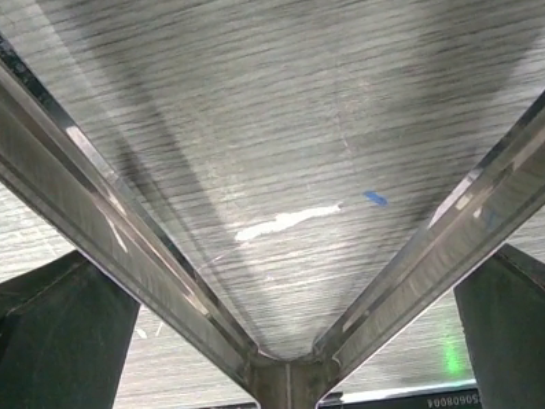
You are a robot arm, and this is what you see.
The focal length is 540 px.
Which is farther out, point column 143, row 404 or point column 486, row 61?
Point column 143, row 404
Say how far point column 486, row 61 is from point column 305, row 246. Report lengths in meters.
0.076m
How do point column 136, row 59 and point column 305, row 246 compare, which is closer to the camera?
Point column 136, row 59
